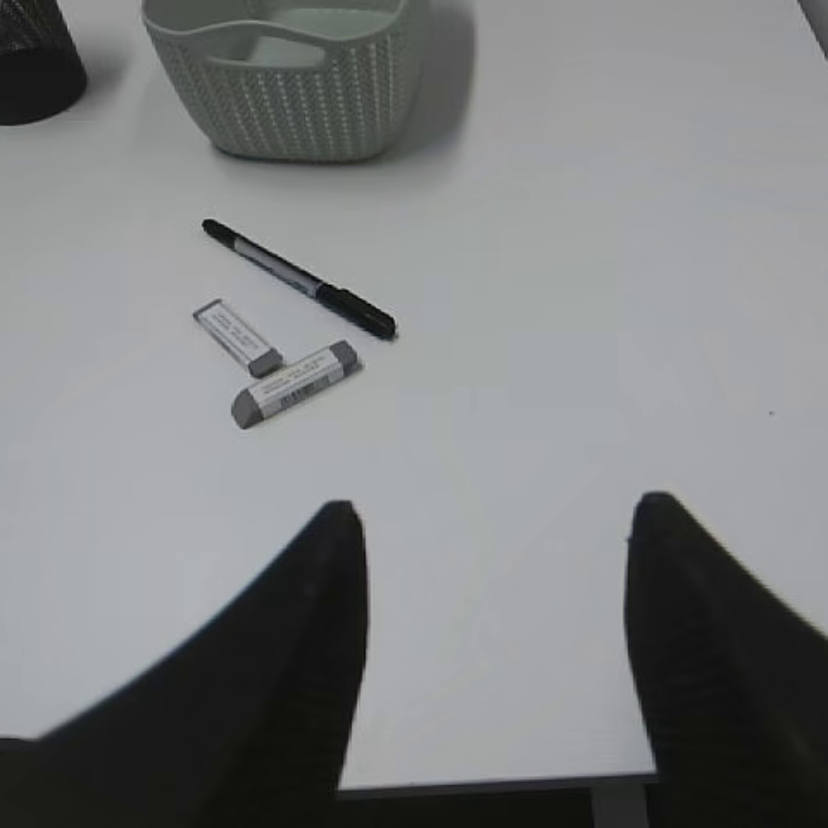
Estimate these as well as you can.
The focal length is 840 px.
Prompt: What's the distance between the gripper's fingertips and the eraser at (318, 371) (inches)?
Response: 12.2 in.

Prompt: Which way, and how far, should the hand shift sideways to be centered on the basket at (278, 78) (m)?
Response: 0.115 m left.

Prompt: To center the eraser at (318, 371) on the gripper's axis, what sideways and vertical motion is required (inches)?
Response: 3.4 in left, then 3.7 in down.

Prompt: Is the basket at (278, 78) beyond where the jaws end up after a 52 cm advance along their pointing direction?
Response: Nope.

